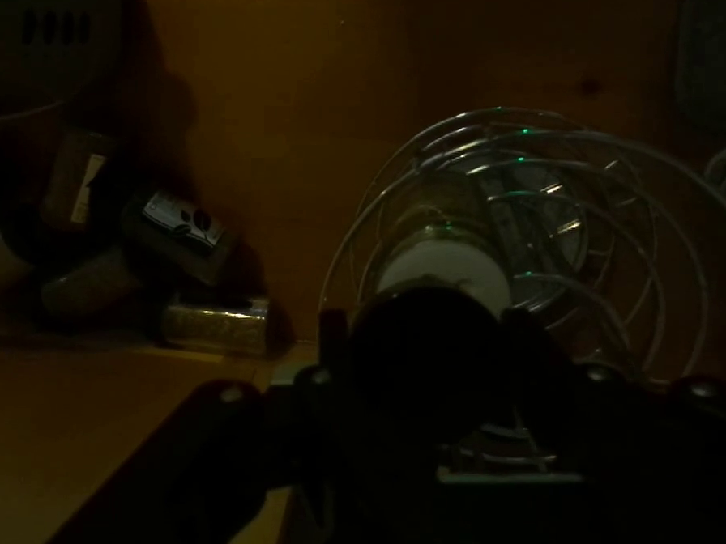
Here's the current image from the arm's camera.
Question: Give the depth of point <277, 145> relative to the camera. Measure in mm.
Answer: 402

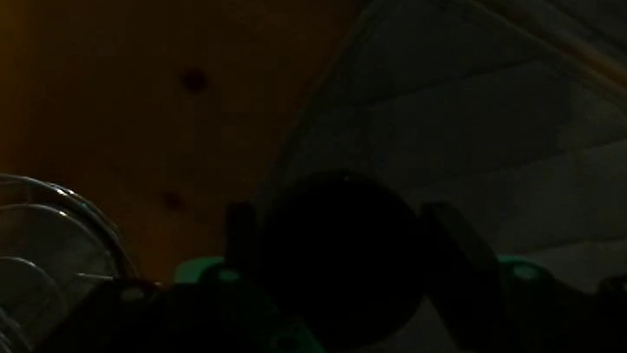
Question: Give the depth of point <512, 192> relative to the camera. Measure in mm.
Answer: 378

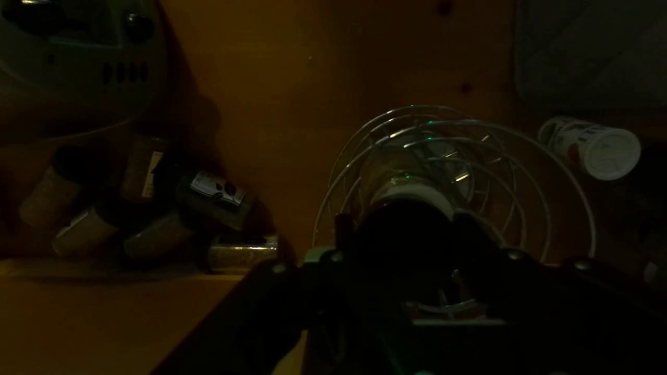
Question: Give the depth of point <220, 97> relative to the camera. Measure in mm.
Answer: 396

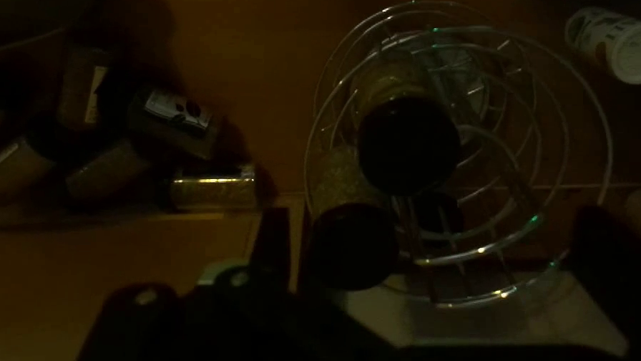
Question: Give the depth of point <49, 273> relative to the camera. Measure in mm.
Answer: 422

